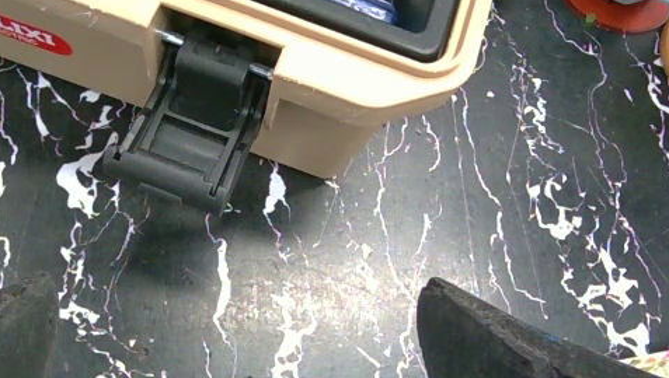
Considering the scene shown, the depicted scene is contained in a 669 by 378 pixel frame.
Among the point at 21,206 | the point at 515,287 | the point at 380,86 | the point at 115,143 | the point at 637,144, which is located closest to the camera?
the point at 380,86

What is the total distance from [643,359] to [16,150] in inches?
16.43

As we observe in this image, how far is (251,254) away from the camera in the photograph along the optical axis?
37.6 centimetres

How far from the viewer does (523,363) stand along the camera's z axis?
0.099 m

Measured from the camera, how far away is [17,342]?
0.373 ft

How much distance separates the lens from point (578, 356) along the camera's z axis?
102mm

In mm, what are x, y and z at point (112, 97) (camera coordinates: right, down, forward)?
(-143, -59, 377)

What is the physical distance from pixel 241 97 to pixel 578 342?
0.279 meters

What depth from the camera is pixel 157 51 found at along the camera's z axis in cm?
24.4

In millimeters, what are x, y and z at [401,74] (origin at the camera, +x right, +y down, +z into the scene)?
(24, -42, 233)

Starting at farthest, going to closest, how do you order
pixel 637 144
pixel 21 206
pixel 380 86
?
pixel 637 144 > pixel 21 206 > pixel 380 86

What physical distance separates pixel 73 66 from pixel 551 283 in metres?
0.329

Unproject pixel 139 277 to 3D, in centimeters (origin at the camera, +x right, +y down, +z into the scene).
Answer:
(-11.9, 5.4, 35.7)

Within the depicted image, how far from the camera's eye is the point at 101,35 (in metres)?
0.297

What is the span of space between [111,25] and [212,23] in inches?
1.58

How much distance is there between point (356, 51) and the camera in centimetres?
23.1

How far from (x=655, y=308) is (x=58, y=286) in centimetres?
38.1

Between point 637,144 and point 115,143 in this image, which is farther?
point 637,144

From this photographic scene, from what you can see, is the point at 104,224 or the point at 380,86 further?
the point at 104,224

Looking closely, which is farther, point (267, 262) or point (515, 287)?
point (515, 287)

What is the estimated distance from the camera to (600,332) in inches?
16.08

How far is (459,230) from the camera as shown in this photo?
0.410m

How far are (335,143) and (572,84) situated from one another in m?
0.218
